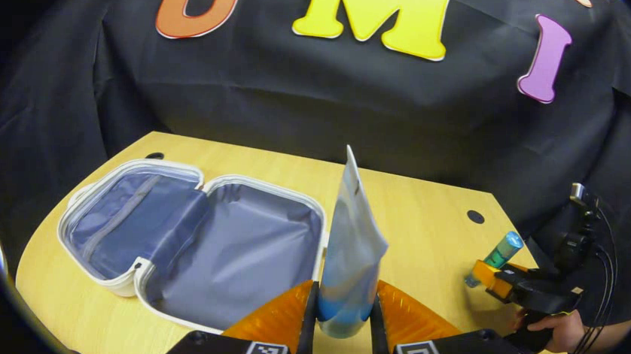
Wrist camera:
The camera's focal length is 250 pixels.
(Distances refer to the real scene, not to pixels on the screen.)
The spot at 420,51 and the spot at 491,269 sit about fifty centimetres from each other.
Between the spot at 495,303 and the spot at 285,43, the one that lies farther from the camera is the spot at 285,43.
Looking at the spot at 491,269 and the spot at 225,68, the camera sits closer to the spot at 491,269.
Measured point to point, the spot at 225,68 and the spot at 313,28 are twenty-four centimetres apart.
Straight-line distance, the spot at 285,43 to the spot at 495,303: seventy-four centimetres.
